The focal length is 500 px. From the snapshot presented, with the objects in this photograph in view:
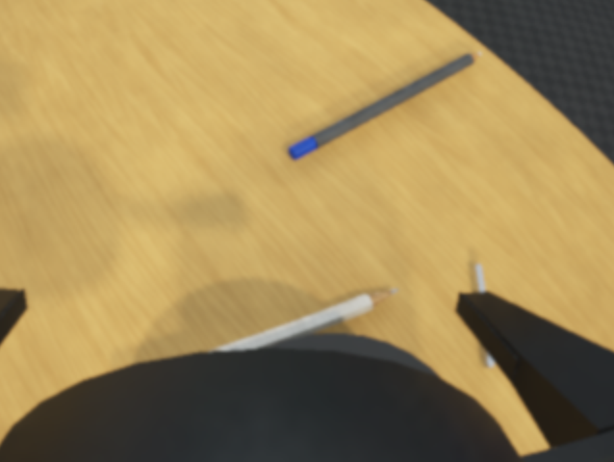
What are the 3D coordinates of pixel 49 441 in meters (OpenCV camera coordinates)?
(-0.020, 0.018, 0.034)

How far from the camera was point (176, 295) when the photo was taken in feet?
0.738

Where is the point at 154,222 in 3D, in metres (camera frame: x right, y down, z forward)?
(-0.074, -0.004, 0.238)

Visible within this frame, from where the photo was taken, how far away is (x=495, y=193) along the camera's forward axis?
257 mm

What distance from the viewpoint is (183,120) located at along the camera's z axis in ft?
0.858

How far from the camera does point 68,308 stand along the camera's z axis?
0.217 m

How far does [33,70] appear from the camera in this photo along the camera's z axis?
26.9cm

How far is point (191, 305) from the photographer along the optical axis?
22.4cm

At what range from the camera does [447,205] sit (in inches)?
9.95

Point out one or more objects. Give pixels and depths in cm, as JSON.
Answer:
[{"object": "pen", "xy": [380, 106], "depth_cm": 26.4}, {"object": "pencil", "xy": [312, 322], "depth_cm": 21.8}]

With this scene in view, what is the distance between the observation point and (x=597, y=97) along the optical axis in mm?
1353
